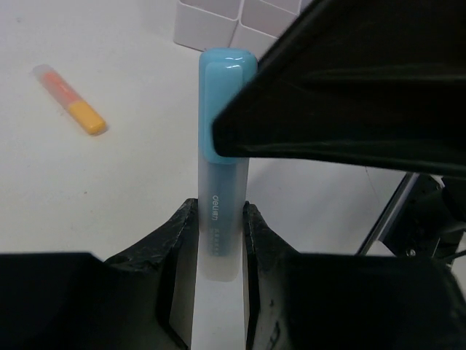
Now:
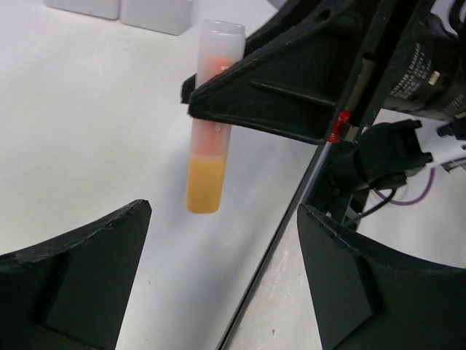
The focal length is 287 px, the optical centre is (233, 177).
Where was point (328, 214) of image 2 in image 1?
[413, 253]
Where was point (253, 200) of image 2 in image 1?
[331, 222]
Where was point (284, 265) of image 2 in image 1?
hidden
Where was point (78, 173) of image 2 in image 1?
[177, 164]
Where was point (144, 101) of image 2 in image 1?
hidden
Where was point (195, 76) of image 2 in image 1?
moved
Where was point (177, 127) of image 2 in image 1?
hidden
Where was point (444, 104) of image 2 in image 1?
moved
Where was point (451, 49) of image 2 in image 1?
moved
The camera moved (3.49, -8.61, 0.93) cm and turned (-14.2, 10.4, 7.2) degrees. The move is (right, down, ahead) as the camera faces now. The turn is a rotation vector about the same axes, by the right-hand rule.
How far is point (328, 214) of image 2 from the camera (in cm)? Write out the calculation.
In image 1: (413, 253)
Lens distortion: small
Corrected for the turn = (413, 253) rotated by (14.2, -10.4, -7.2) degrees = (347, 159)
Parallax in y = 159 - 214 = -55 px
Pixels from centre = 159 - 177 = -18 px
Depth = (focal length · move down - pixels from centre · move ahead) / parallax = (287 · (-8.61) - (-18) · 0.93) / (-55) = (-2471.07 - (-16.74)) / (-55) = -2454.33 / (-55) = 44.6 cm
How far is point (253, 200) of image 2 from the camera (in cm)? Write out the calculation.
In image 1: (331, 222)
Lens distortion: small
Corrected for the turn = (331, 222) rotated by (14.2, -10.4, -7.2) degrees = (276, 141)
Parallax in y = 141 - 200 = -59 px
Pixels from centre = 141 - 177 = -36 px
Depth = (focal length · move down - pixels from centre · move ahead) / parallax = (287 · (-8.61) - (-36) · 0.93) / (-59) = (-2471.07 - (-33.48)) / (-59) = -2437.59 / (-59) = 41.3 cm
